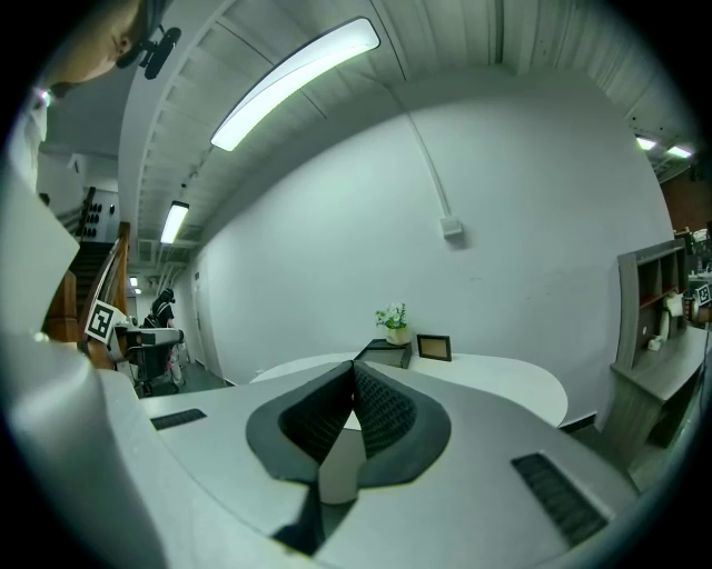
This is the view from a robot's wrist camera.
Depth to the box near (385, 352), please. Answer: Around 2.3 ft.
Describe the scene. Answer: A wide fisheye view shows an indoor space with a large plain wall, a ribbed ceiling and a white table holding a potted plant and a small frame. Pale gripper parts with dark textured pads fill the foreground. A staircase and a person in dark clothing are on the left, and a desk with shelves is on the right.
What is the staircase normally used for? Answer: It is used for walking up or down between floors.
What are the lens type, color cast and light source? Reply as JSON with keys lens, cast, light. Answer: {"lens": "fisheye", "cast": "greenish", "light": "ceiling lights"}
